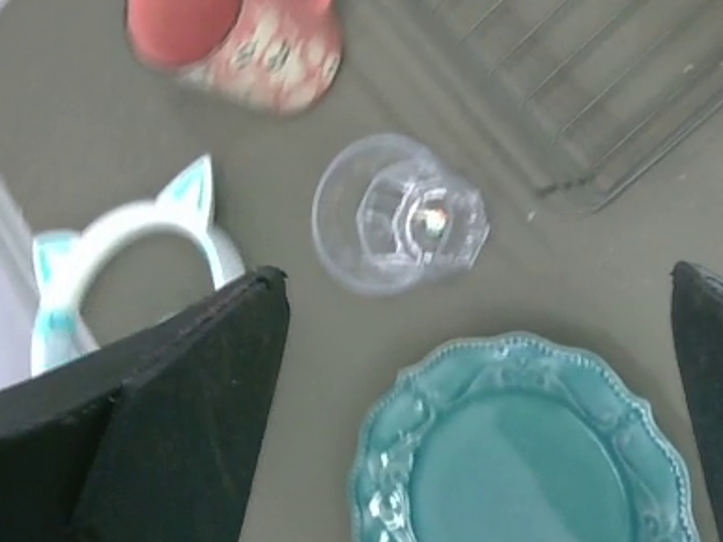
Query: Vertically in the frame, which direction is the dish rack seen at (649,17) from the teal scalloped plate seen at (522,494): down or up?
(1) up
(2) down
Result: 1
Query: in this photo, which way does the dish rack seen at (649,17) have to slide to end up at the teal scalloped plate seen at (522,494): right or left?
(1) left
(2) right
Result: 1
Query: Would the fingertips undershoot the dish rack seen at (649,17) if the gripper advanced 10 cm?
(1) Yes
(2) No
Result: 1
